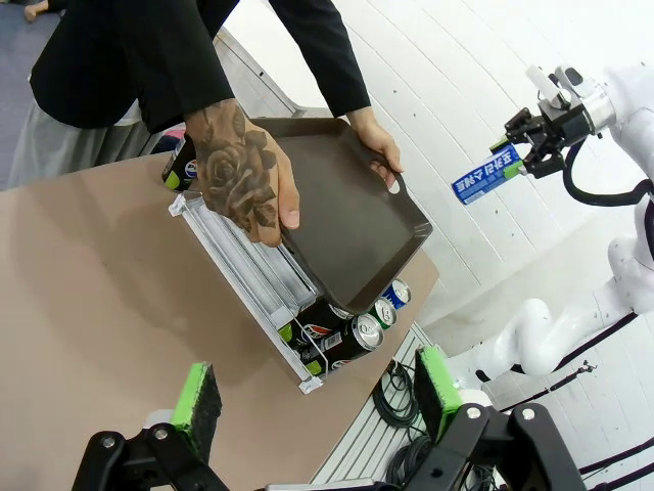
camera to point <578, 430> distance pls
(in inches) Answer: Around 73.4 in.
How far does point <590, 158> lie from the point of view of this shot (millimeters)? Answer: Around 1481 mm.
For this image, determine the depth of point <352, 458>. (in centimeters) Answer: Around 71.9 cm.
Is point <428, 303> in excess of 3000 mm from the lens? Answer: No.
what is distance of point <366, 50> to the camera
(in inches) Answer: Around 75.2 in.
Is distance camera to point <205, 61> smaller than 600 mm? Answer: Yes.
